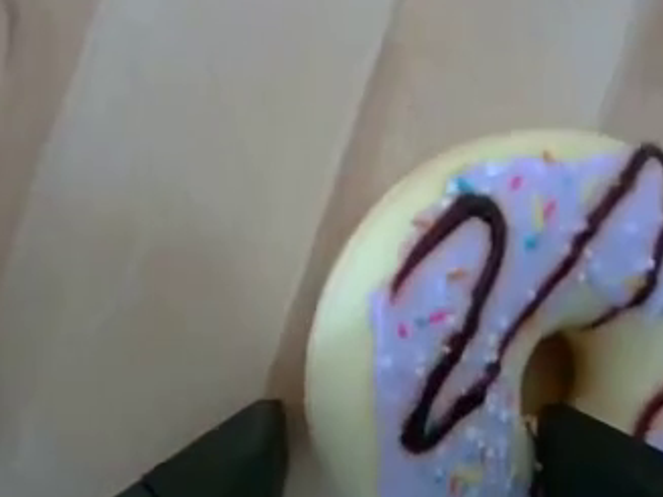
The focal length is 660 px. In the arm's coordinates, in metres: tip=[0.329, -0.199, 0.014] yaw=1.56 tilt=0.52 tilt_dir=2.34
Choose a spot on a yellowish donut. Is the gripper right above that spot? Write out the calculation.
Yellowish donut: pixel (544, 278)
Going straight down, the gripper lands at: (415, 429)
Gap right in the picture ≈ 0.009 m
Gap up in the picture ≈ 0.024 m
Picture right, in the arm's axes = (cos(yaw), sin(yaw)) = (cos(1.56), sin(1.56)) = (0.011, 1.000)
Picture up, in the arm's axes = (-sin(yaw), cos(yaw)) = (-1.000, 0.011)
Move = gap right × picture right + gap up × picture up = 0.009 × (0.011, 1.000) + 0.024 × (-1.000, 0.011) = (-0.024, 0.009) m
New position = tip + move = (0.329, -0.199) + (-0.024, 0.009) = (0.305, -0.190) m
Distance to move = √((-0.024)² + 0.009²) = 0.026 m
Lined up (within 0.02 m)? 0.026 ≥ 0.02, so no
